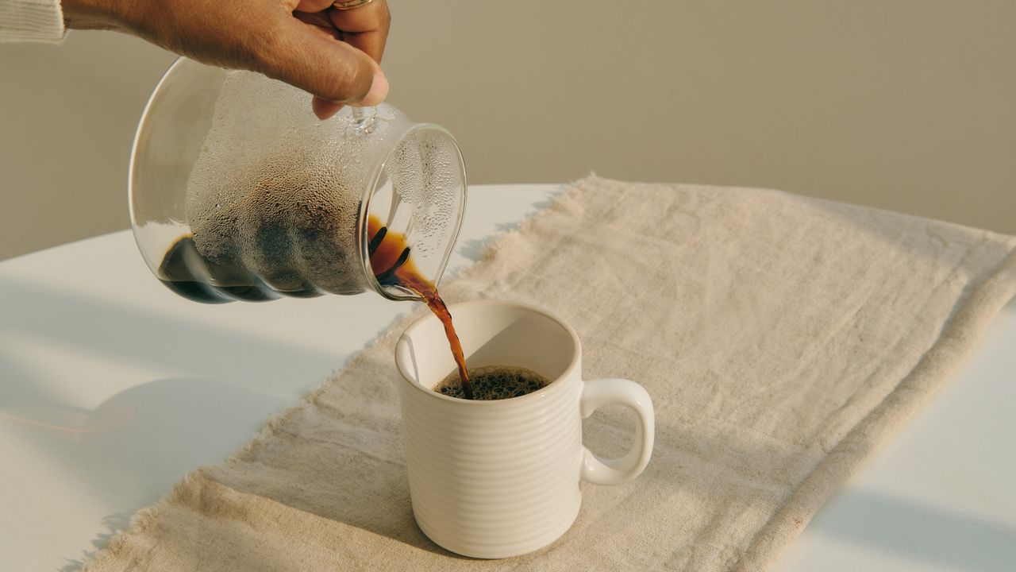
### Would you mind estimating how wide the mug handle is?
Something like 33 millimetres.

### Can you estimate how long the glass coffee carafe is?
around 150 millimetres

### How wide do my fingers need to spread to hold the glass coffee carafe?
96 millimetres wide.

